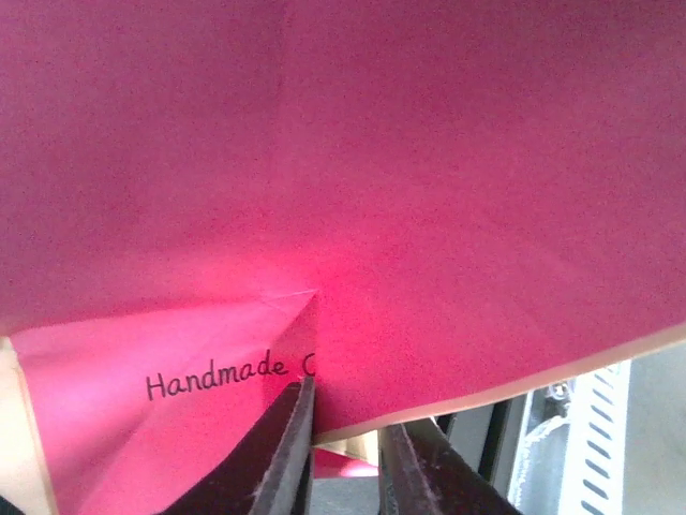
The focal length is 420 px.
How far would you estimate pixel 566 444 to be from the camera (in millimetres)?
227

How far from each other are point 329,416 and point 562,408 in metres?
0.207

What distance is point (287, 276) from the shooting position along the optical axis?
110 mm

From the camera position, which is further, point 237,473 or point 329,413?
point 329,413

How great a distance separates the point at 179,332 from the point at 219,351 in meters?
0.011

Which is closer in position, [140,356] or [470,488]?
[470,488]

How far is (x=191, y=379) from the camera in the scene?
0.105 meters

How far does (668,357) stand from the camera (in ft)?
0.977

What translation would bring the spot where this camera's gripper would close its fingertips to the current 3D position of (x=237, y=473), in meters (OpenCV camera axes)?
(-0.015, -0.005, -0.040)

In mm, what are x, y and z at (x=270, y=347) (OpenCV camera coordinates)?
(-18, 22, 105)

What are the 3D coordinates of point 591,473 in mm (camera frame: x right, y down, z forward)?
(134, 115, 225)

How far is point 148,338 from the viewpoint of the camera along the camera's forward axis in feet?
0.333

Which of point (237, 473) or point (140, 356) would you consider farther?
point (140, 356)

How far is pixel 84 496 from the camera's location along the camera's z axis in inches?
4.14

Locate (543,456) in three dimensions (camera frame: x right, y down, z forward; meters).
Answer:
(0.104, 0.102, 0.218)

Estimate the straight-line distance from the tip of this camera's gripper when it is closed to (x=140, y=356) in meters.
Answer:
0.052

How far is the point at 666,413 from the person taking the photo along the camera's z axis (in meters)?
0.271

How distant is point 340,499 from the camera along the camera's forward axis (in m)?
0.171

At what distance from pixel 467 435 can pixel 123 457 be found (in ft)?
0.519

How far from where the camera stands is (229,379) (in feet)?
0.343
